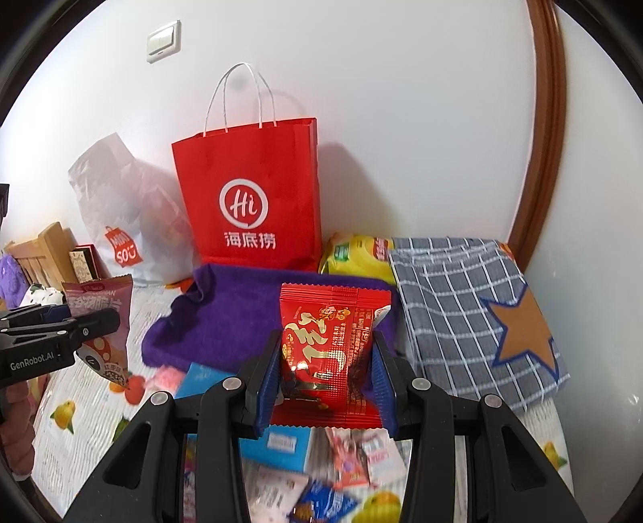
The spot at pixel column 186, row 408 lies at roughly 2.5 inches from the camera.
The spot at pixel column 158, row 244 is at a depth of 14.8 inches.
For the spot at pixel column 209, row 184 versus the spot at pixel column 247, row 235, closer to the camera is the spot at pixel column 209, row 184.
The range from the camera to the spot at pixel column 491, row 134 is 13.9 inches.
